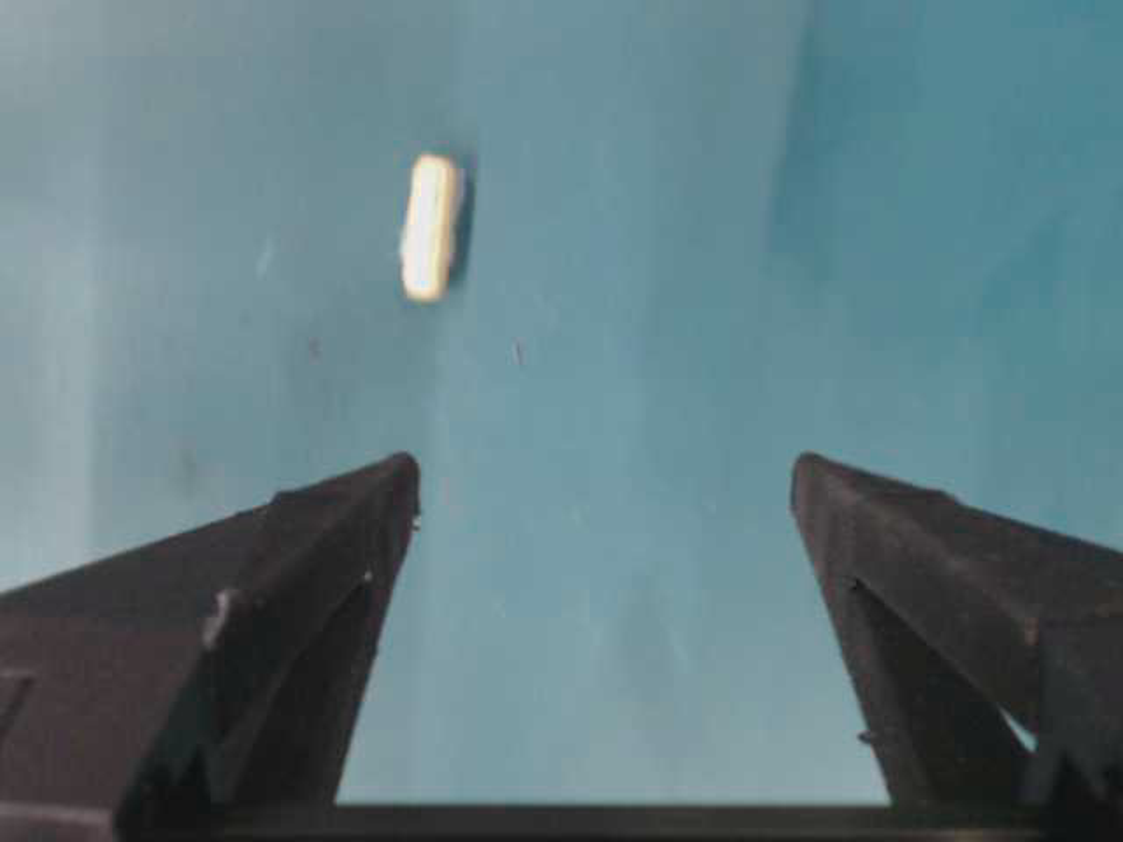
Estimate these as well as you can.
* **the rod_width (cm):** 1.1
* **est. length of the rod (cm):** 2.8
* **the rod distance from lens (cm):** 22.1
